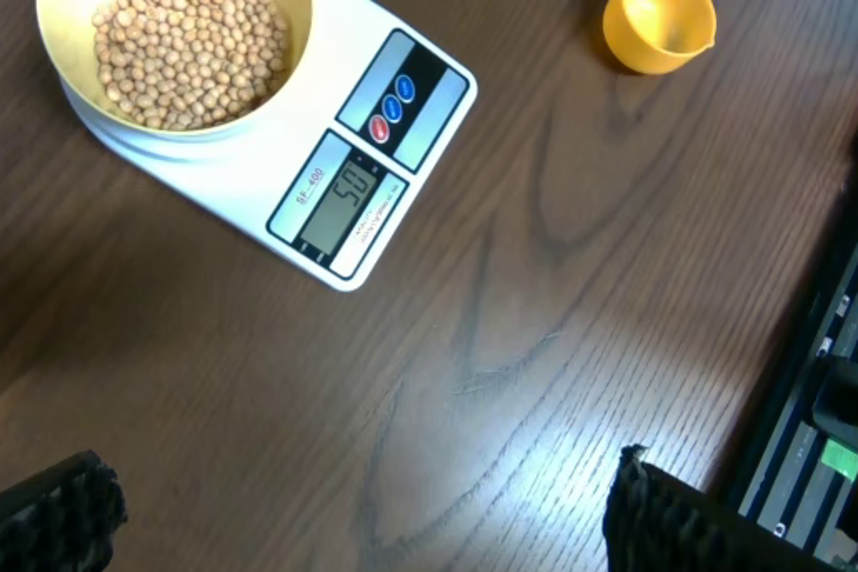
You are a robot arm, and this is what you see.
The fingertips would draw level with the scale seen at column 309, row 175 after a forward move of 23 centimetres.
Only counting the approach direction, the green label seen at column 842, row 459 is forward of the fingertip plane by 18 centimetres.
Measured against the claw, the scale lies left.
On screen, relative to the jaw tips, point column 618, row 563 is lower.
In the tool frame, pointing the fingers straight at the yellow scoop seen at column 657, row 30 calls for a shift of 18 centimetres right and 8 centimetres up.
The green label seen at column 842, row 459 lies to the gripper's right.
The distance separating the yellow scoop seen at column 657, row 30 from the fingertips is 37 centimetres.
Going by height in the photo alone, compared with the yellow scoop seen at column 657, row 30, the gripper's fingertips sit lower.
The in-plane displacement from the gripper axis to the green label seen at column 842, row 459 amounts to 28 centimetres right and 15 centimetres down.
